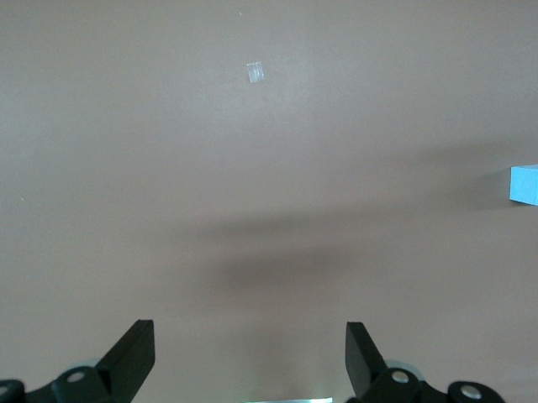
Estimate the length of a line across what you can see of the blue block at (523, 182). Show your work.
True size ~ 6.2 cm
Opposite edges: (523, 166), (523, 202)
Apparent size = 202 - 166 = 36 px
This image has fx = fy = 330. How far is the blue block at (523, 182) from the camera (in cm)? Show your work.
Depth = focal length * true size / apparent size = 330 * 6.2 / 36 = 56.8 cm
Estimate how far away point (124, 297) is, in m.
0.620
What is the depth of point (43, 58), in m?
0.534
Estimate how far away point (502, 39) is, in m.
0.526
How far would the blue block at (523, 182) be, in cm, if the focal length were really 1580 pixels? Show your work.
Depth = focal length * true size / apparent size = 1580 * 6.2 / 36 = 272.1 cm
